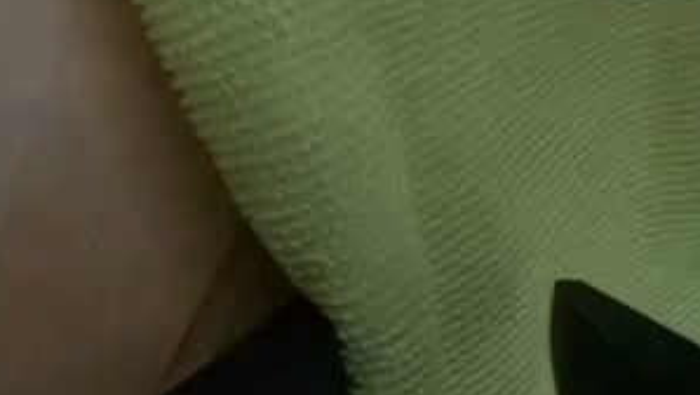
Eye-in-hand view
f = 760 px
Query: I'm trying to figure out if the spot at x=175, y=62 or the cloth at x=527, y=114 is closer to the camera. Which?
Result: spot at x=175, y=62
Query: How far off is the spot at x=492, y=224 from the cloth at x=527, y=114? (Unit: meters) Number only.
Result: 0.021
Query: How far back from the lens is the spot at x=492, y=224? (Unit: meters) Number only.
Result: 0.125
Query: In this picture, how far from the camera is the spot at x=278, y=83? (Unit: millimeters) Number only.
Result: 90
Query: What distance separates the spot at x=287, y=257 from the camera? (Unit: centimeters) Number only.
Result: 9.3
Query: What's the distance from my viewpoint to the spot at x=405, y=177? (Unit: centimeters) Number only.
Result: 11.0
